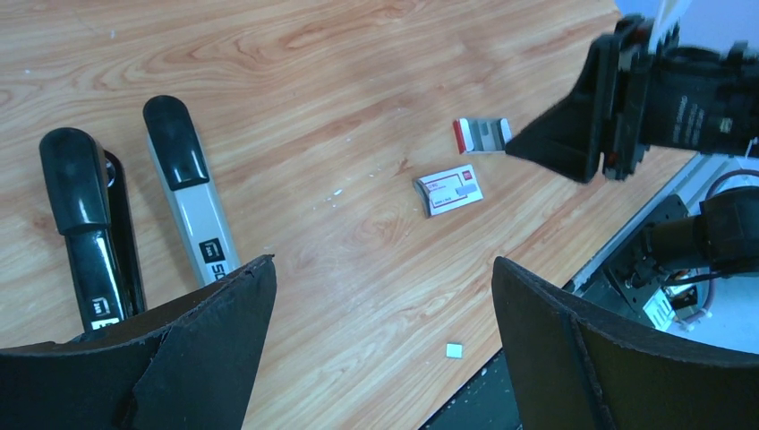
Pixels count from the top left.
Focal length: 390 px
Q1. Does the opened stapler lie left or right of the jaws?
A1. left

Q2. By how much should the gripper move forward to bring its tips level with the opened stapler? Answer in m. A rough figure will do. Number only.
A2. 0.09

